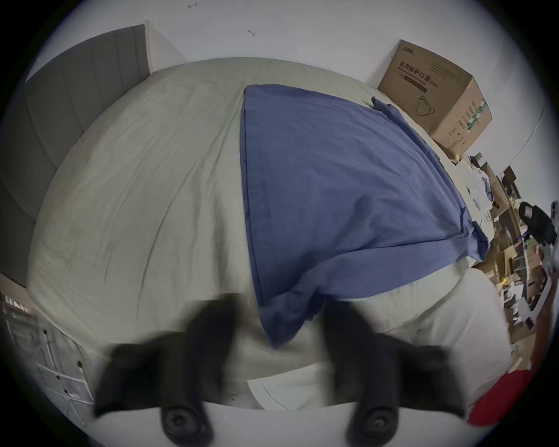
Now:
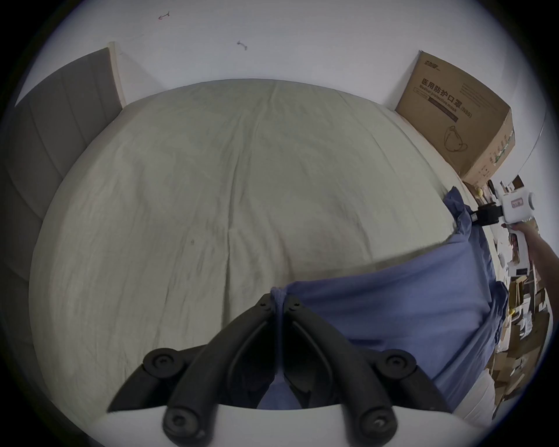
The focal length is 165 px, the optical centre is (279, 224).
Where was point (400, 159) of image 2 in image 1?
[355, 99]
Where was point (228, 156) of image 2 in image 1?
[243, 83]
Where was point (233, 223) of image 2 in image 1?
[246, 96]
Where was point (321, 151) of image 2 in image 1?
[295, 86]
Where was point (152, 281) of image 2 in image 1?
[202, 108]
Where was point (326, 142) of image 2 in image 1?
[300, 84]
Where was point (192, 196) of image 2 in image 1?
[225, 91]
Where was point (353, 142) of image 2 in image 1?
[319, 87]
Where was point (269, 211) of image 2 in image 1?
[263, 95]
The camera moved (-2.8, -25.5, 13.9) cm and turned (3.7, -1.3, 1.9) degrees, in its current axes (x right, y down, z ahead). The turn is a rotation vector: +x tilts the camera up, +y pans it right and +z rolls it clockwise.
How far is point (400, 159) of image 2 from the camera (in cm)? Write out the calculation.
Match in image 1: (355, 99)
Lens distortion: too large to triangulate
Depth by eye: about 30.1 cm
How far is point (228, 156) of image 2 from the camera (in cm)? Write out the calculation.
Match in image 1: (243, 83)
Lens distortion: too large to triangulate
Depth by eye: about 21.6 cm
